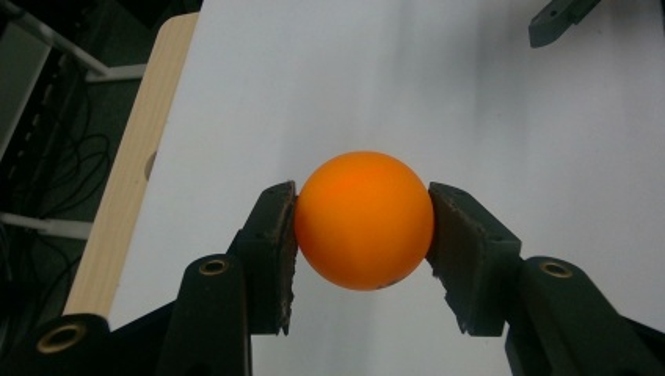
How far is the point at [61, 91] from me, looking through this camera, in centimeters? Approximately 170.9 centimeters.
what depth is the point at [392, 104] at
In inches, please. 13.3 inches, roughly.
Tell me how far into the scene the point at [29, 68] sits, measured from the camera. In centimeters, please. 137.8 centimeters, roughly.
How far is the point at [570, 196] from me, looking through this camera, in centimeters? Close to 26.4 centimeters.
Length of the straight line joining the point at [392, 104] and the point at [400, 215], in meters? I get 0.280 meters.
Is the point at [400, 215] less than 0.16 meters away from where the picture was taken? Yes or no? yes
